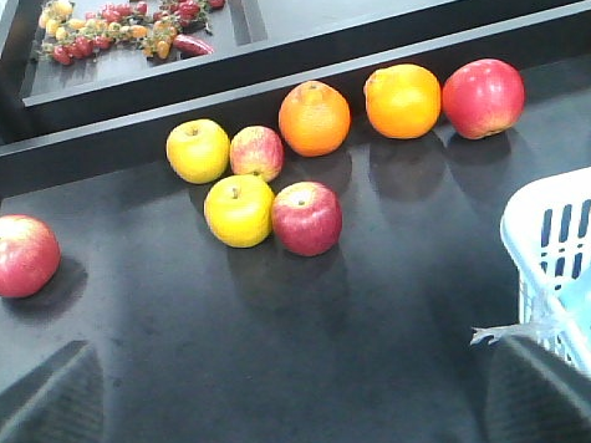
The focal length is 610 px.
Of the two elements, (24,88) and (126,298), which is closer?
(126,298)

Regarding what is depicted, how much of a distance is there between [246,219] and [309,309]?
0.391ft

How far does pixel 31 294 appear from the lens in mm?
709

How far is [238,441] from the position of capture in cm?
54.2

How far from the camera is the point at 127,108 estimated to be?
90.0cm

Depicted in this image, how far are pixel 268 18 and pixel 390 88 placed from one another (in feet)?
1.396

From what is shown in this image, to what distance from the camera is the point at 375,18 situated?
88.3 centimetres

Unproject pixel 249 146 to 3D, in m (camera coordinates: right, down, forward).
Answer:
(-0.056, -0.090, 0.741)

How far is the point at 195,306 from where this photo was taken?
0.656m

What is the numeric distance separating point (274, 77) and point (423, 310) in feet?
1.486

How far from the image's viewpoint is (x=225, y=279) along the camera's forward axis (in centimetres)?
67.6

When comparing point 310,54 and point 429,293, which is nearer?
point 429,293

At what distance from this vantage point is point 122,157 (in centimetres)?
83.8

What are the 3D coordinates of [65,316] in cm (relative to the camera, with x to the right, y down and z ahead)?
(-25.3, 10.5, 67.8)

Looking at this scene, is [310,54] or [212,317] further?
[310,54]

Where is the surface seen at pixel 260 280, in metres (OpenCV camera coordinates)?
(-0.038, 0.065, 0.665)

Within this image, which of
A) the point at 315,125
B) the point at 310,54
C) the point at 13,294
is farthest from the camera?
the point at 310,54

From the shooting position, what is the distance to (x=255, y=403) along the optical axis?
56.4cm

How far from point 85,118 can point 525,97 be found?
24.14 inches

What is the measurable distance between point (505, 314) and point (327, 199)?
0.209 meters

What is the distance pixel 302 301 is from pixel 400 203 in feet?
0.561

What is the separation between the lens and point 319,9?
3.491 ft

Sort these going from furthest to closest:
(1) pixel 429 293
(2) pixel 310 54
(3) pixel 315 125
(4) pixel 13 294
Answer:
(2) pixel 310 54
(3) pixel 315 125
(4) pixel 13 294
(1) pixel 429 293
